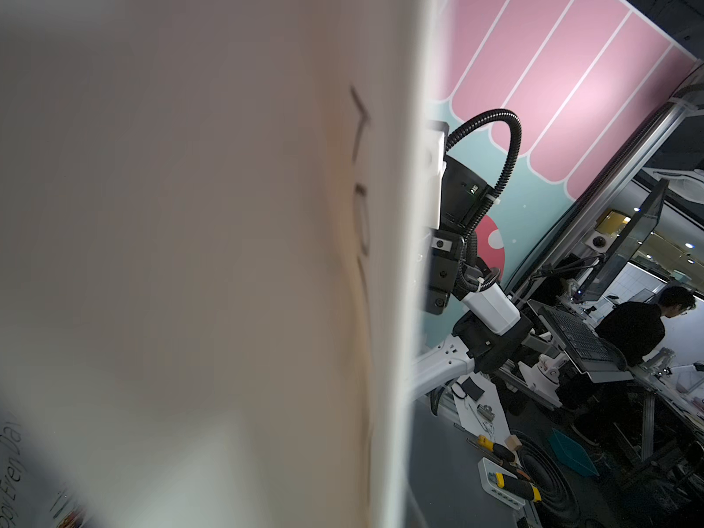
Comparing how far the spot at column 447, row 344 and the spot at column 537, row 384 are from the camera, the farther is the spot at column 537, row 384.
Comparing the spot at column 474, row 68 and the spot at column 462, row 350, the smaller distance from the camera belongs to the spot at column 462, row 350.
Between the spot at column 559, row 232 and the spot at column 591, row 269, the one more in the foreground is the spot at column 591, row 269.
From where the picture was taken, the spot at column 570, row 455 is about 2.213 meters away.
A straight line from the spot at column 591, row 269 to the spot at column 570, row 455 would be 2.488 meters long.
